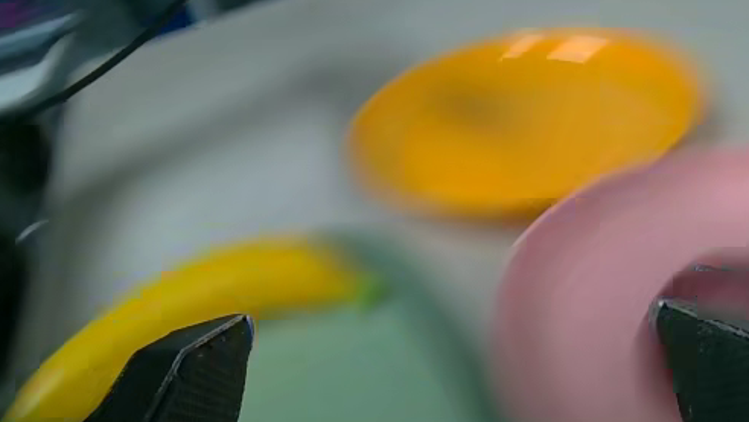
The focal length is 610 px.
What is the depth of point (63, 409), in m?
0.25
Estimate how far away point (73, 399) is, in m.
0.25
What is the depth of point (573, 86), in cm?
38.8
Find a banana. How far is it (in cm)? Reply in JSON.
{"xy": [264, 279], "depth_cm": 26.8}
